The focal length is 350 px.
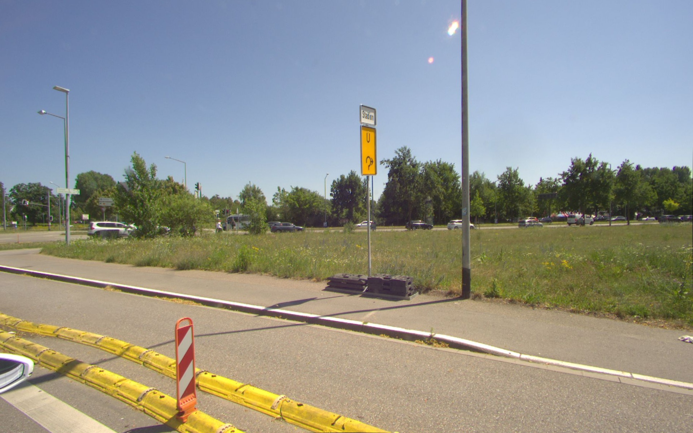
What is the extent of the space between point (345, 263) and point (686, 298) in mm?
7337

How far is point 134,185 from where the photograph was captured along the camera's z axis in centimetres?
2401

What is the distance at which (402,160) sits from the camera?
45146 mm

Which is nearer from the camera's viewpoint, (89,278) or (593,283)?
(593,283)

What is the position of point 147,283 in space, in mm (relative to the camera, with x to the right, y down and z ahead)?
(-4814, 1407, 8554)

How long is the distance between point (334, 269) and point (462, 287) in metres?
3.40

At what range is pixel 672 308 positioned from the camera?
5.34m

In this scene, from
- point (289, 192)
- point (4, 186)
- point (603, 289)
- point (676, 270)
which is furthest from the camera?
point (289, 192)

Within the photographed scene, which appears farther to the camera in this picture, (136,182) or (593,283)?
(136,182)

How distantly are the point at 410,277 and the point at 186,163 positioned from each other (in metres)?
50.9

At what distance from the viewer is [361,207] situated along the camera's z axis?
78.9m

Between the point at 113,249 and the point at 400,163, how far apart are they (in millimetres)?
36051

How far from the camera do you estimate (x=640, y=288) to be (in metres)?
6.48

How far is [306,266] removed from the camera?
917cm

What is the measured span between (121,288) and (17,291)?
2252 millimetres

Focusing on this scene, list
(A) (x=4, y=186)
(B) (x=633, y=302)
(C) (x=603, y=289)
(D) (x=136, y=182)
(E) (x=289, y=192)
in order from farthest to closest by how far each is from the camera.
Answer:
(E) (x=289, y=192) > (D) (x=136, y=182) > (A) (x=4, y=186) > (C) (x=603, y=289) > (B) (x=633, y=302)

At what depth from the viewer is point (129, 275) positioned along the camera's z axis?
985 cm

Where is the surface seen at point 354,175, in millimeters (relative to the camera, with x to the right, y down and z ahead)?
(1606, -8954, 69872)

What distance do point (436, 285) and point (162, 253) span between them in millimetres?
9502

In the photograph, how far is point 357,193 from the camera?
6939 cm

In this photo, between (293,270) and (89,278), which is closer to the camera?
(293,270)

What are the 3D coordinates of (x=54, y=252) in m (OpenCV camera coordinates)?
(-13.60, 1.31, 16.48)

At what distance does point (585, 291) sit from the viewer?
6267 millimetres
